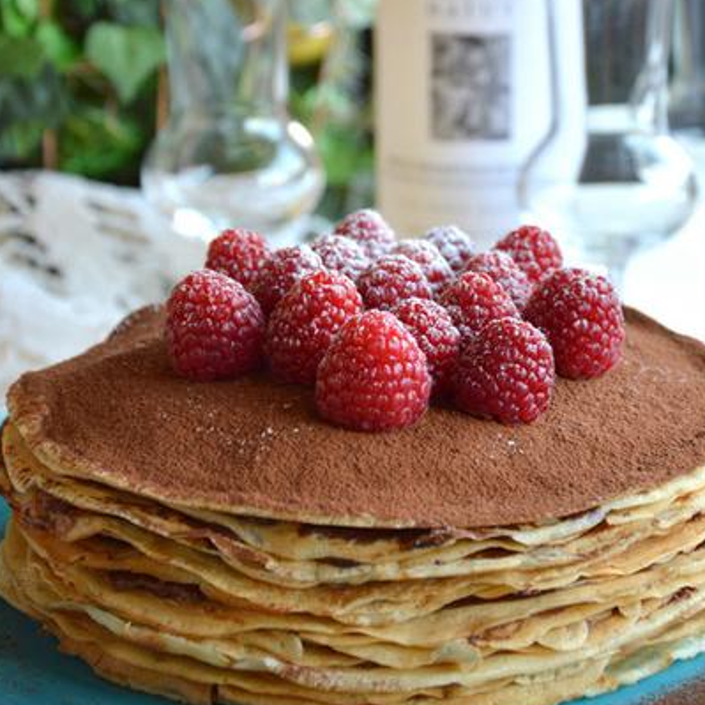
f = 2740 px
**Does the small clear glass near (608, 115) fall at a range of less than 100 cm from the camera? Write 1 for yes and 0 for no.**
1

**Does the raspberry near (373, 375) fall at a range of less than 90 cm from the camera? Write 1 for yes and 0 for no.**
1

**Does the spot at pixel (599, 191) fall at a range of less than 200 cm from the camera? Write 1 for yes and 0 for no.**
1

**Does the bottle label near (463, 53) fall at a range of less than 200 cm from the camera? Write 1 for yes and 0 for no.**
1

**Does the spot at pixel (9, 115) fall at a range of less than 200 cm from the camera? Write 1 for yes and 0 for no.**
1

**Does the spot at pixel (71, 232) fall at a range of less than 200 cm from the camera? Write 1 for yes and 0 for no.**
1

